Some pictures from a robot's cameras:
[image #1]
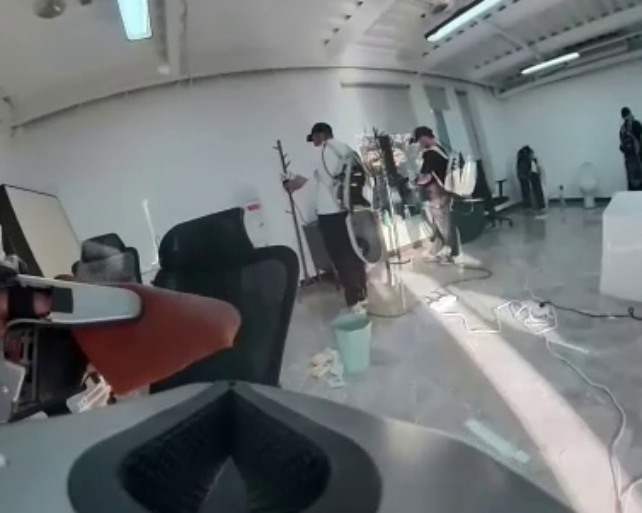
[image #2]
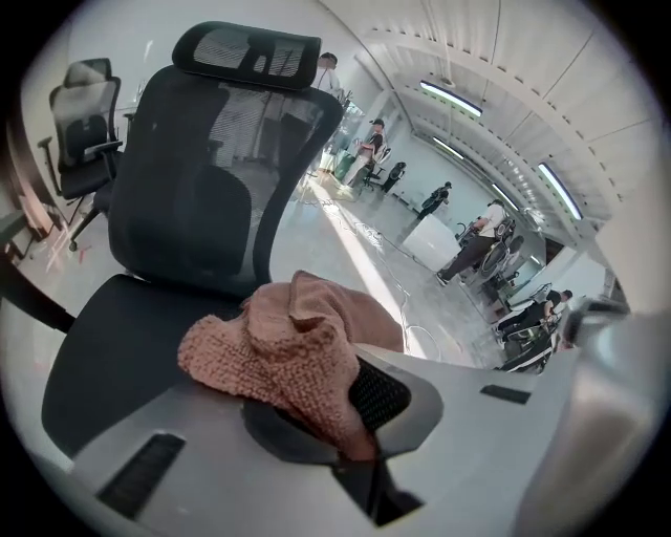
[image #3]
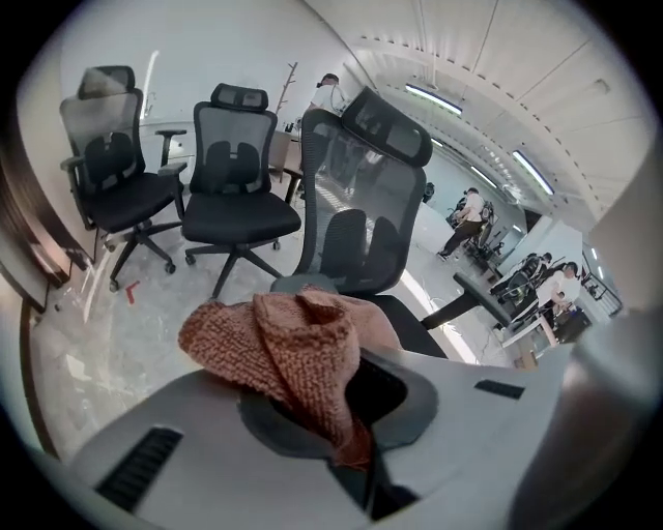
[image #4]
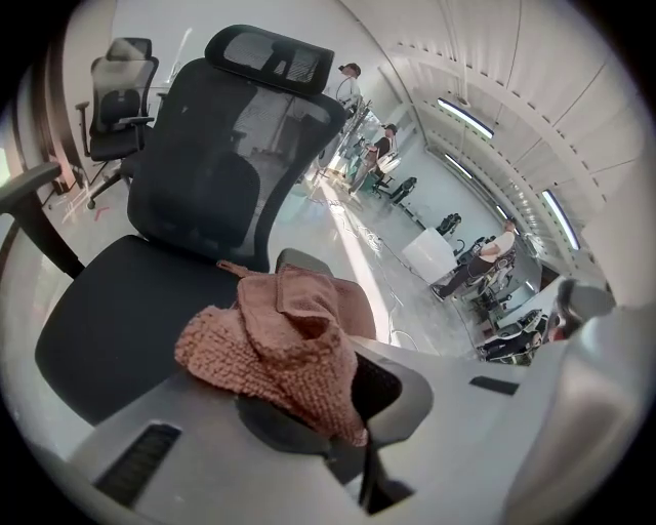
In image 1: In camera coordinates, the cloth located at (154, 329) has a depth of 0.180 meters.
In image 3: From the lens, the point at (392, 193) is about 0.508 meters away.
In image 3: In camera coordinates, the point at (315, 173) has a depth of 0.381 meters.
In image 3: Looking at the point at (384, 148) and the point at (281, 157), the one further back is the point at (281, 157).
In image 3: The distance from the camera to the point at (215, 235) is 0.498 meters.
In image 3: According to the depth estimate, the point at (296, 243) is 1.402 meters from the camera.
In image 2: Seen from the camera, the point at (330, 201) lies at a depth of 2.376 meters.
